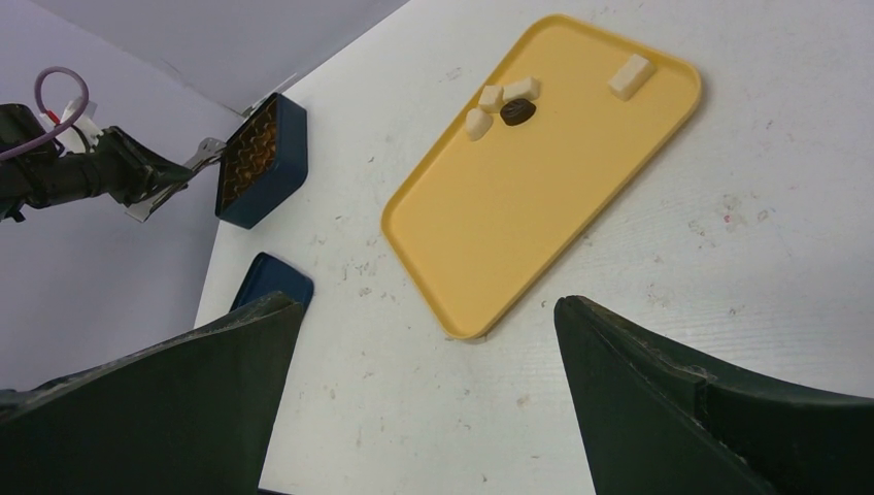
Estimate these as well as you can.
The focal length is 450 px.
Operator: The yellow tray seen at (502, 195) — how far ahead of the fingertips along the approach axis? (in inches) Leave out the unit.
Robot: 9.6
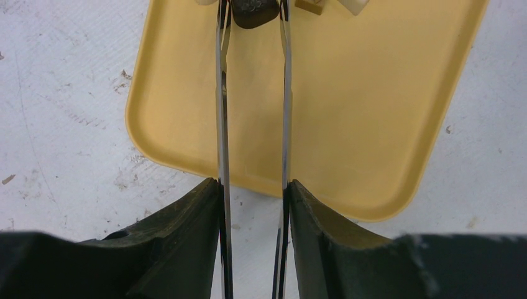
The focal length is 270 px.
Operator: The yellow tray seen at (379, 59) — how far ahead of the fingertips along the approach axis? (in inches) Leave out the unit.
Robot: 3.9
